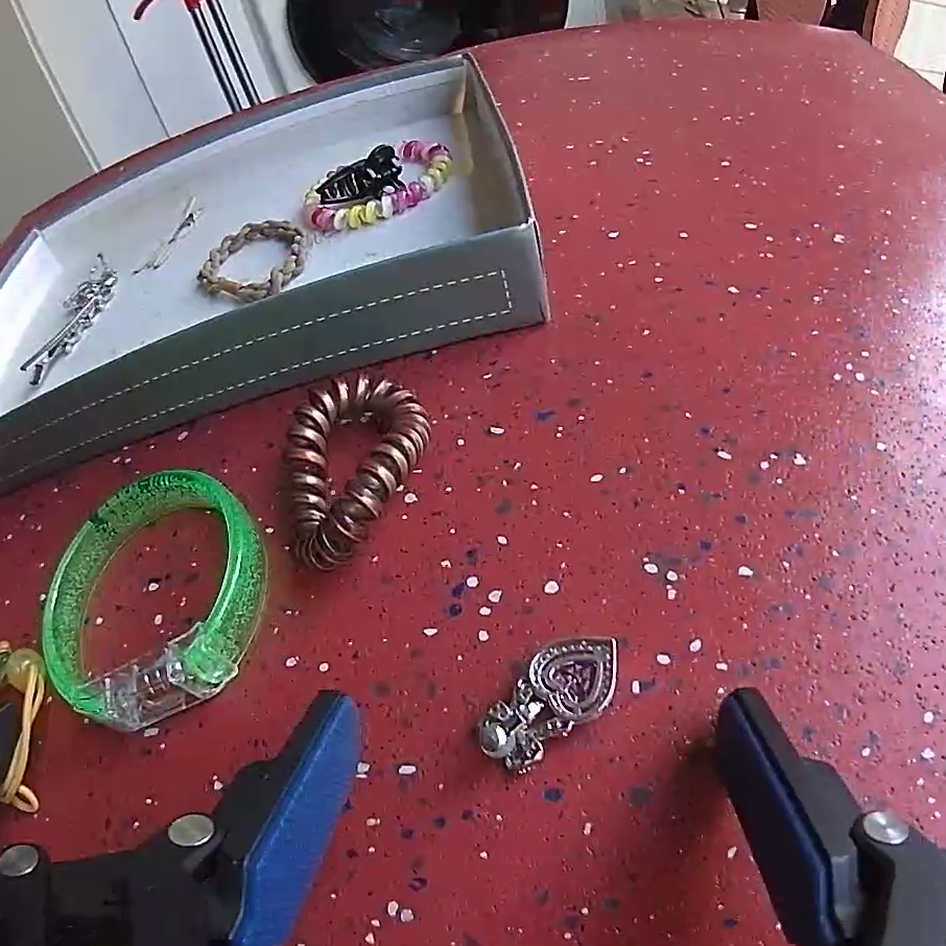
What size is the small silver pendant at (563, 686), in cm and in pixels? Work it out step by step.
Actual size ≈ 3.5 cm
Opposite edges: (481, 750), (616, 646)
Size in the image = √((616 - 481)² + (750 - 646)²) = 170 px
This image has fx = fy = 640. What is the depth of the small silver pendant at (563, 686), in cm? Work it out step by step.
Depth = focal length · actual size / size in the image = 640 · 3.5 / 170 = 13.2 cm
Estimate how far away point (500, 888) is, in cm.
11.4
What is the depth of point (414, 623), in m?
0.15
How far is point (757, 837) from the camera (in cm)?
9.1
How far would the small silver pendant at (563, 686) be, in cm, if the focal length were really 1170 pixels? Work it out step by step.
Depth = focal length · actual size / size in the image = 1170 · 3.5 / 170 = 24.1 cm
